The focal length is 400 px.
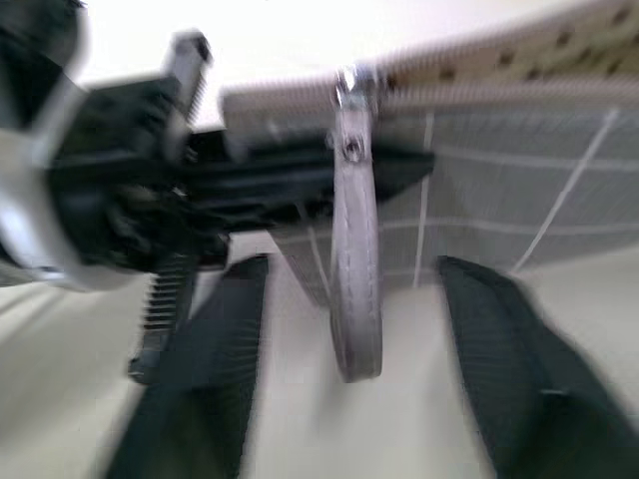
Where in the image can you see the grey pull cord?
[356,300]

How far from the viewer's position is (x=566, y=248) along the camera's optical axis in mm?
170

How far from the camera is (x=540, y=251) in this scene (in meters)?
0.169

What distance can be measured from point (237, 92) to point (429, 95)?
5.6 cm

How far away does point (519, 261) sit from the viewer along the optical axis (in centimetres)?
17.4

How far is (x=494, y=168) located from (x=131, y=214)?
11.8 centimetres

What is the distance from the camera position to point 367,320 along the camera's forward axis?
0.086 meters

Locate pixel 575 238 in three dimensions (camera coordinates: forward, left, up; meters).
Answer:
(0.164, -0.110, 0.000)

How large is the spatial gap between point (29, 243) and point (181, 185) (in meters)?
0.044

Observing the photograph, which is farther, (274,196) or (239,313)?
(274,196)

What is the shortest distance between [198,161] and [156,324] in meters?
0.051

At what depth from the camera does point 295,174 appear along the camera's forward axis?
0.118 m

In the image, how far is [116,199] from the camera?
11.4 cm

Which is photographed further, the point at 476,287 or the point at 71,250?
the point at 71,250

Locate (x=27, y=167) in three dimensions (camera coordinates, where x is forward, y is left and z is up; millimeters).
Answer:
(105, 77, 19)

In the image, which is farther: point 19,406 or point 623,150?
point 19,406

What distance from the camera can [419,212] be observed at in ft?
0.479

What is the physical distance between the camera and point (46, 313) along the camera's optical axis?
8.35 inches
